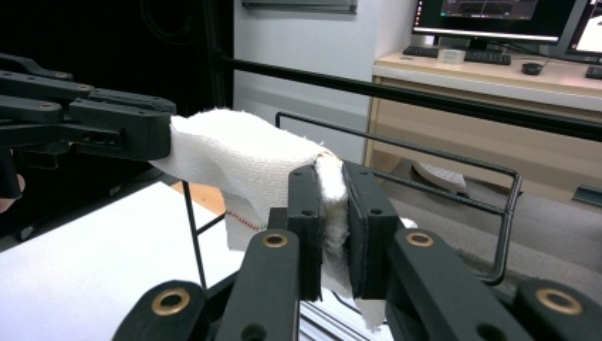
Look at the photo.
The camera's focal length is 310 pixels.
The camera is 14.1 inches above the table.
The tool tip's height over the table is 11.7 inches.
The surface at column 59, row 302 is 0.0 inches above the table.
